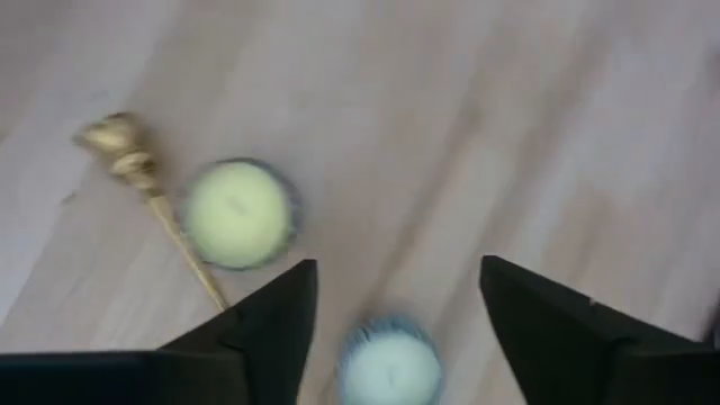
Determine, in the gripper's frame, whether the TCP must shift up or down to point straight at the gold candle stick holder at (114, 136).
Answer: up
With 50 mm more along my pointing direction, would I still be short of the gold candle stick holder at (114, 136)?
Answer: yes
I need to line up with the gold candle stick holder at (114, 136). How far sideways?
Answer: left by 5.5 in
